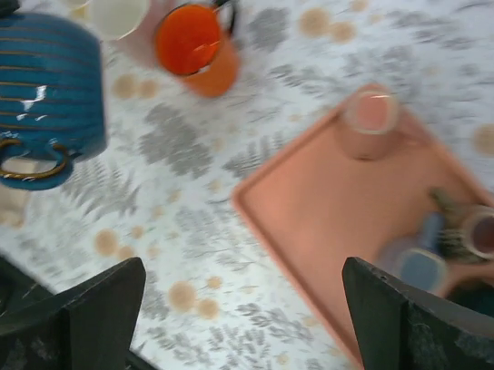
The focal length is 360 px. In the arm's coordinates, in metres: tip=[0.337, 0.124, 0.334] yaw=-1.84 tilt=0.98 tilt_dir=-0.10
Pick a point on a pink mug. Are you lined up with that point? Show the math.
Pink mug: at (125, 23)
Going straight down, the gripper lands at: (305, 257)
Offset right in the image ≈ -0.194 m
Offset up in the image ≈ 0.276 m
Image right, in the arm's axes = (cos(yaw), sin(yaw)) = (cos(-1.84), sin(-1.84)) = (-0.266, -0.964)
Image up, in the arm's axes = (-sin(yaw), cos(yaw)) = (0.964, -0.266)
Move = offset right * image right + offset up * image up = -0.194 * (-0.266, -0.964) + 0.276 * (0.964, -0.266) = (0.318, 0.114) m
Goal = tip + move = (0.337, 0.124) + (0.318, 0.114) = (0.655, 0.238) m
Length of the move = sqrt(0.318^2 + 0.114^2) = 0.338 m
Lined up (within 0.02 m)? 0.338 >= 0.02, so no
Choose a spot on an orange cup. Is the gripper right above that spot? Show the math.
Orange cup: at (196, 50)
Going straight down, the gripper lands at: (305, 257)
Offset right in the image ≈ -0.144 m
Offset up in the image ≈ 0.290 m
Image right, in the arm's axes = (cos(yaw), sin(yaw)) = (cos(-1.84), sin(-1.84)) = (-0.266, -0.964)
Image up, in the arm's axes = (-sin(yaw), cos(yaw)) = (0.964, -0.266)
Move = offset right * image right + offset up * image up = -0.144 * (-0.266, -0.964) + 0.290 * (0.964, -0.266) = (0.318, 0.062) m
Goal = tip + move = (0.337, 0.124) + (0.318, 0.062) = (0.655, 0.186) m
Length of the move = sqrt(0.318^2 + 0.062^2) = 0.324 m
Lined up (within 0.02 m)? 0.324 >= 0.02, so no
